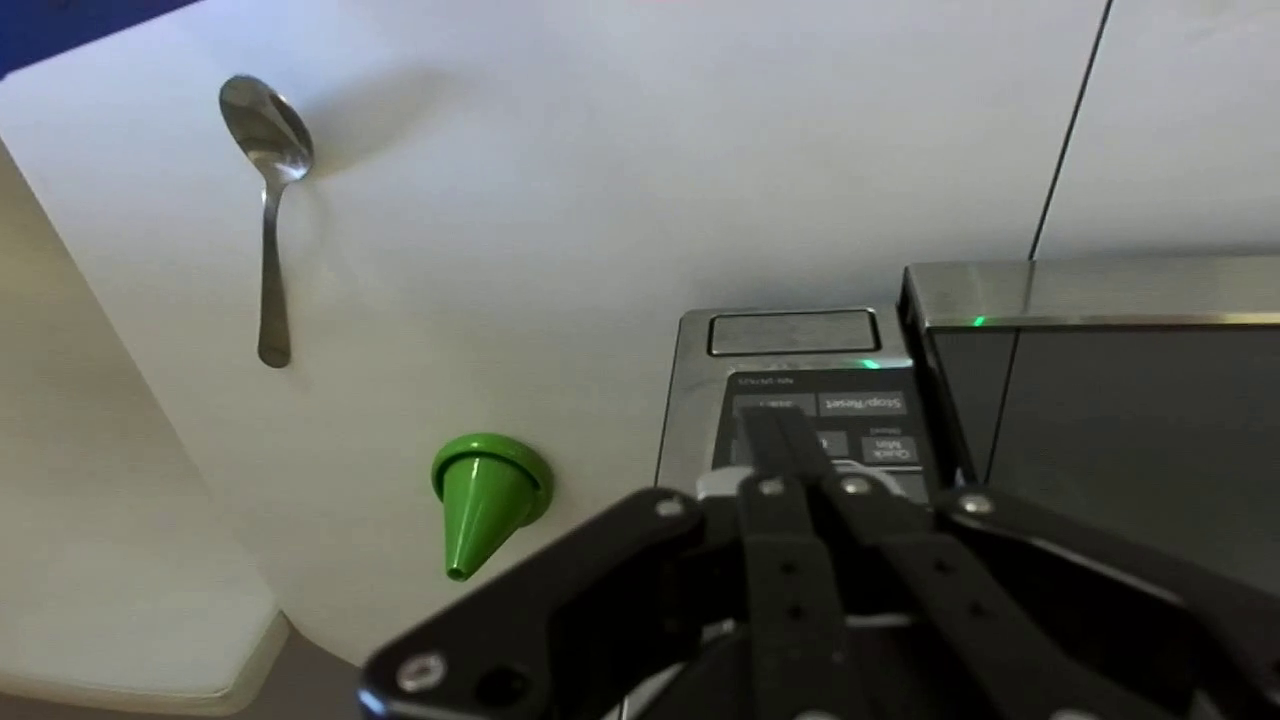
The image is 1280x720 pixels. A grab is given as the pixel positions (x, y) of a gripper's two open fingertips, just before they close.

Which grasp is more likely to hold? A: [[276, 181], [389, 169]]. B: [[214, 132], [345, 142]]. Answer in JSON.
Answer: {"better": "B", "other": "slips"}

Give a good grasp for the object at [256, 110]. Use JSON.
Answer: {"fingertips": [[217, 128], [337, 128]]}

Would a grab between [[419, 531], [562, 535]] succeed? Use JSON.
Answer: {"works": true}

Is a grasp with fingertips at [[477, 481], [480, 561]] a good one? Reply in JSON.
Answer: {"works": true}

